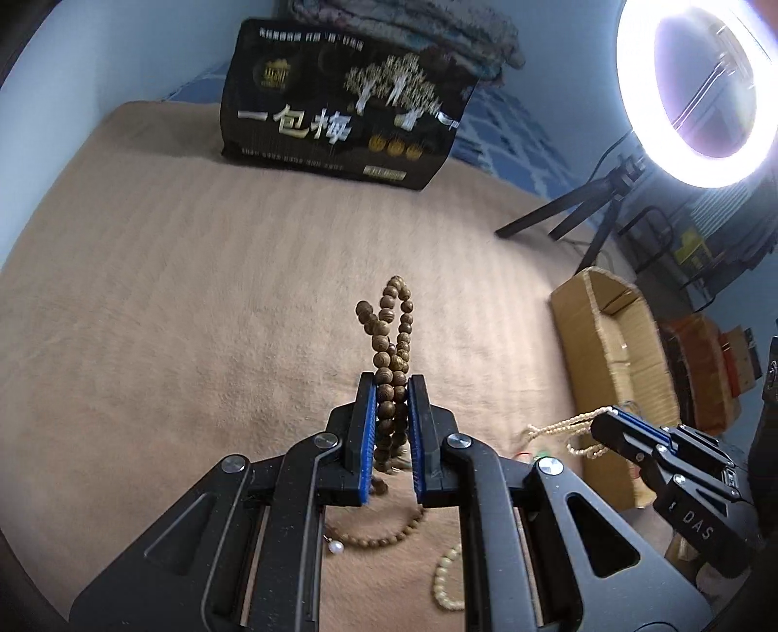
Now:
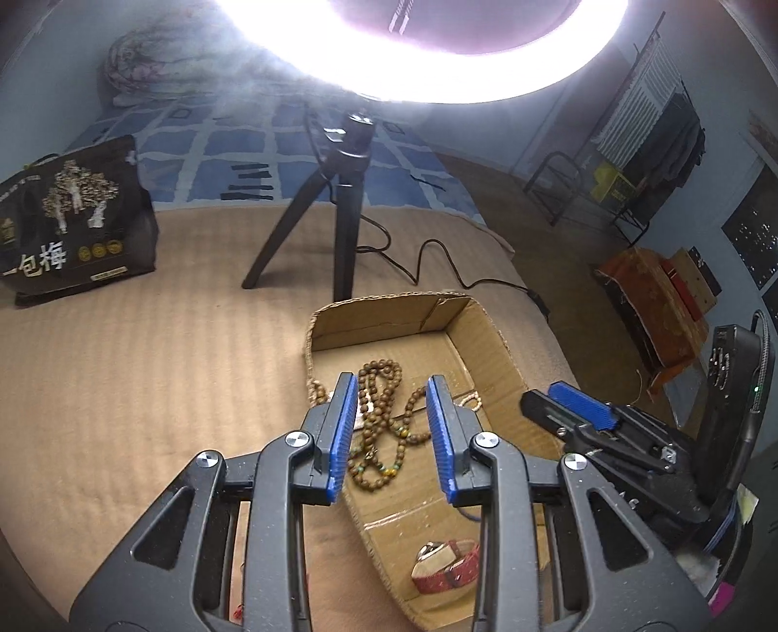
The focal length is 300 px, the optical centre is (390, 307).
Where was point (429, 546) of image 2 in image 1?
hidden
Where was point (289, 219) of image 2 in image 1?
[569, 202]
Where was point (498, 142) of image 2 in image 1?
hidden
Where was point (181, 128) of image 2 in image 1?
hidden
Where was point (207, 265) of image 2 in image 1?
[470, 207]
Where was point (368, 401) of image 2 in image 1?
hidden
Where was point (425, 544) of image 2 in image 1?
hidden
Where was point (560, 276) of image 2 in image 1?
hidden
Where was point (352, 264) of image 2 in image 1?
[599, 247]
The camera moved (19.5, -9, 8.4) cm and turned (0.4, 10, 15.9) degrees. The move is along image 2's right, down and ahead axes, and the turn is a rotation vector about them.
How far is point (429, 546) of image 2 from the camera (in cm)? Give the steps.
Match in image 1: hidden, so can't triangulate
Estimated depth: about 17.9 cm
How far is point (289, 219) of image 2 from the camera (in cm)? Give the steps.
Match in image 1: (569, 202)
Lens distortion: too large to triangulate
Estimated depth: about 22.9 cm
